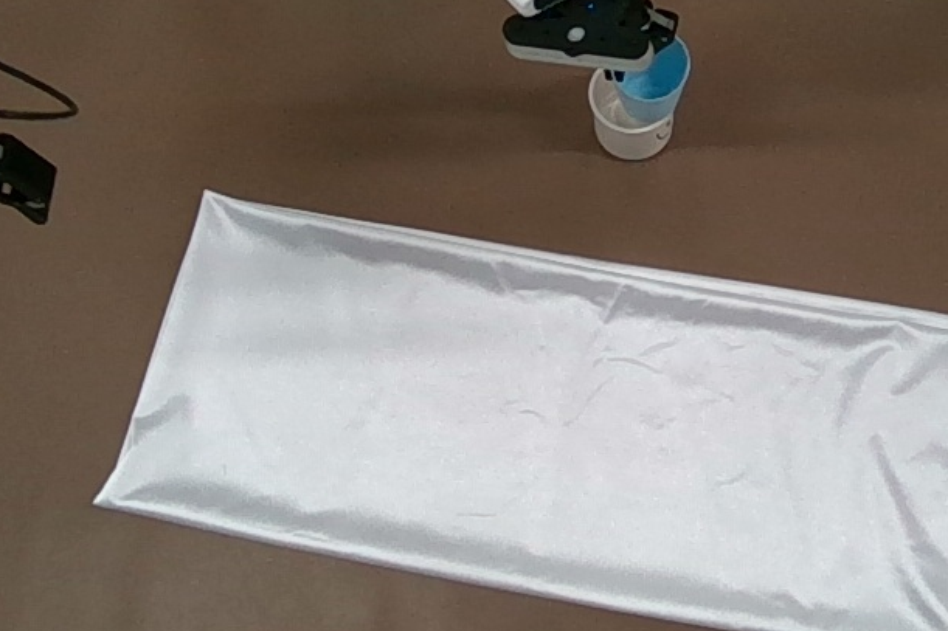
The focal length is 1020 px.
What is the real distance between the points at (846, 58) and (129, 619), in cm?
96.4
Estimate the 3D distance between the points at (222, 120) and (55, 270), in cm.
24.4
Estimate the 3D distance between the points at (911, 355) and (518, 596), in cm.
46.0
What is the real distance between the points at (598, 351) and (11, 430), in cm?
61.6
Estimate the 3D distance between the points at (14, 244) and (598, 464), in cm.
69.1
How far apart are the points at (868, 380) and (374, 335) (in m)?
0.516
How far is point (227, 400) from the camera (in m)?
1.066
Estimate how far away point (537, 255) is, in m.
1.092
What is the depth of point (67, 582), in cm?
101.3
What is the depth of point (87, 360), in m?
1.087
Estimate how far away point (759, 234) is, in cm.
111.2
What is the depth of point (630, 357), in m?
1.067
